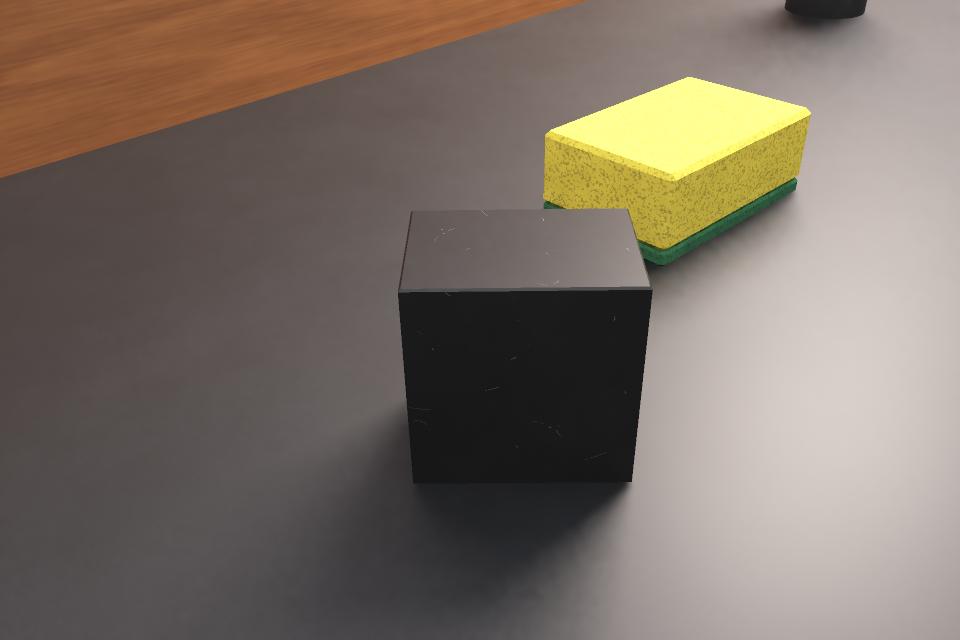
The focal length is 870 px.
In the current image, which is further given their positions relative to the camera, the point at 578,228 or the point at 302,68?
the point at 302,68

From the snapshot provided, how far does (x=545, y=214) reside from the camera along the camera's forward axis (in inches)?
9.02

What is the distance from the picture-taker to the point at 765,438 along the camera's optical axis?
0.245 m

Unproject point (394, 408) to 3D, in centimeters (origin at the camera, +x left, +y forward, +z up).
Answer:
(2.5, 25.9, -2.6)

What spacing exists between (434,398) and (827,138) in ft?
0.987

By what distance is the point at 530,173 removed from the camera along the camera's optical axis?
399mm

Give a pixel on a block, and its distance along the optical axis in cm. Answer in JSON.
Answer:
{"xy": [523, 344], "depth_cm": 20.6}

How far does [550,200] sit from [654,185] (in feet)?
0.180

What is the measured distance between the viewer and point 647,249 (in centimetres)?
32.7

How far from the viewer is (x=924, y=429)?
0.247 m

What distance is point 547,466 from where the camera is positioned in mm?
228

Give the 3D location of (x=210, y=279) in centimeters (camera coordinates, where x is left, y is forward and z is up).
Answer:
(10.0, 32.4, 1.5)

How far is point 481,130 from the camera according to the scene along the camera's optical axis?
17.52 inches

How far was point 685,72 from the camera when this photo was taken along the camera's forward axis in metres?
0.518

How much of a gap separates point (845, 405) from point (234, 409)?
181 millimetres

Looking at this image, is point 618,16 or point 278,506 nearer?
point 278,506

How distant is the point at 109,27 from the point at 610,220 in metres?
0.421

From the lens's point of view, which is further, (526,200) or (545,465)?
(526,200)
